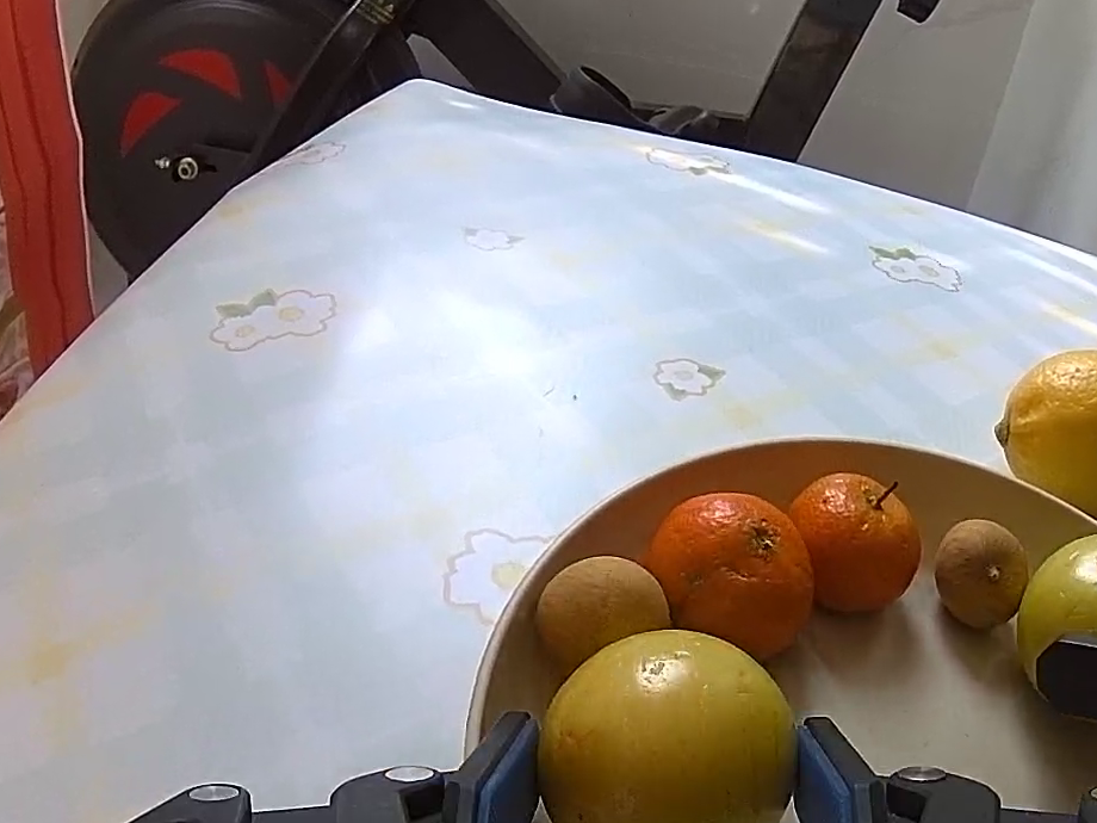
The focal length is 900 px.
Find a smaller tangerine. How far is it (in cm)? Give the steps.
Pixel: (854, 520)
Endpoints: (838, 474), (881, 609)
Size in pixels = √((881 − 838)² + (609 − 474)²) = 142 px
Physical size ≈ 3.6 cm
Depth = focal length × physical size / size in pixels = 900 × 3.6 / 142 = 22.8 cm
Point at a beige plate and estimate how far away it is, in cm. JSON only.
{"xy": [919, 687], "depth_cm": 21.8}
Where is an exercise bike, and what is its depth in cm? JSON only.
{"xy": [284, 14], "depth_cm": 71.7}
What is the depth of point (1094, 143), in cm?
73.9
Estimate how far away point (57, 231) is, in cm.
58.0
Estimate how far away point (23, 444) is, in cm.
22.7
